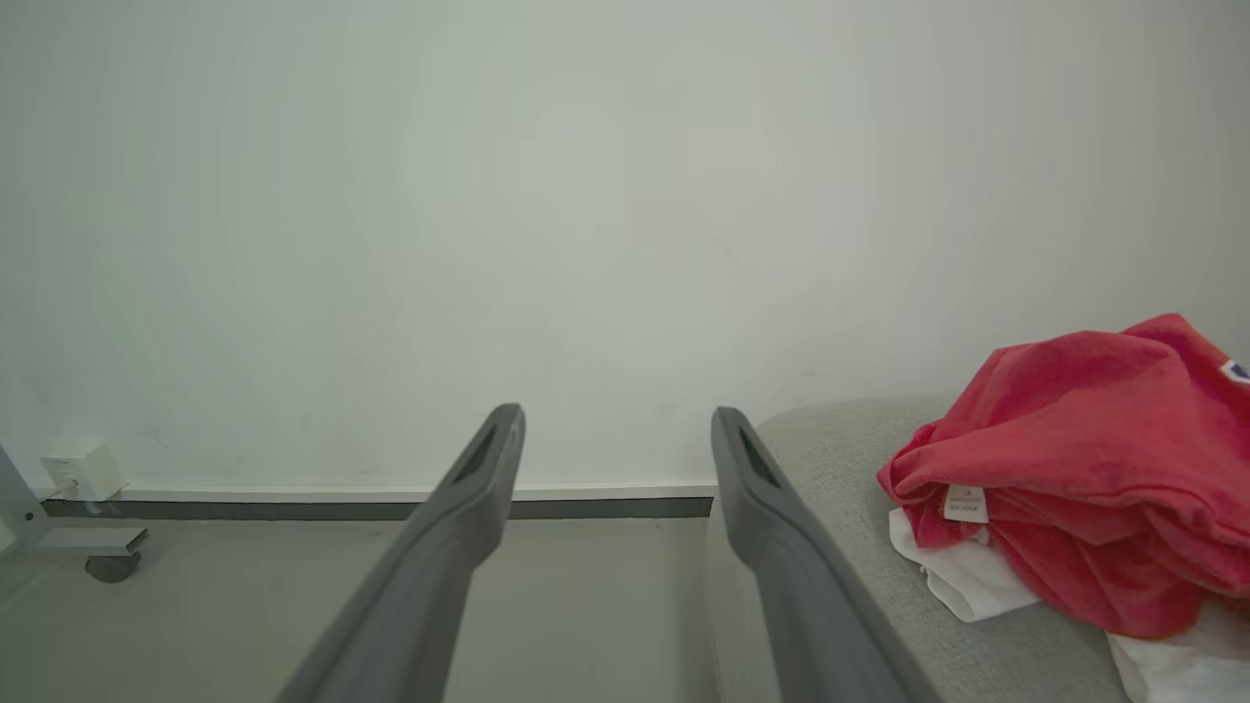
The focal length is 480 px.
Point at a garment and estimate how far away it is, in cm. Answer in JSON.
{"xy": [1096, 423], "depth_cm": 18.0}
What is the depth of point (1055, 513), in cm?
19.6
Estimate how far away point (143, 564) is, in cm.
72.1
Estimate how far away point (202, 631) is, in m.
0.626
